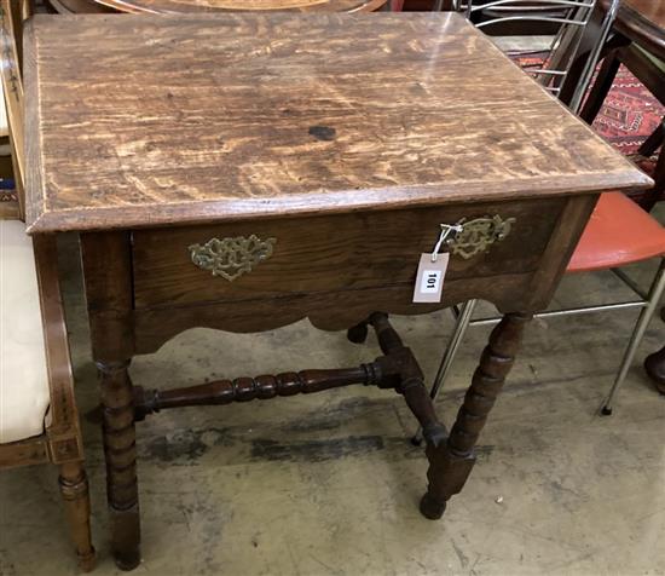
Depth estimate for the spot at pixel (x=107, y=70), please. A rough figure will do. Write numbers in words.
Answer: One hundred fifty-eight centimetres.
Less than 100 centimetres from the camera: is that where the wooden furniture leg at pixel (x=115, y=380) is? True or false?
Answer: False.
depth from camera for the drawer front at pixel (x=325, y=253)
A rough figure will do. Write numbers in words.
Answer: One hundred forty-eight centimetres.
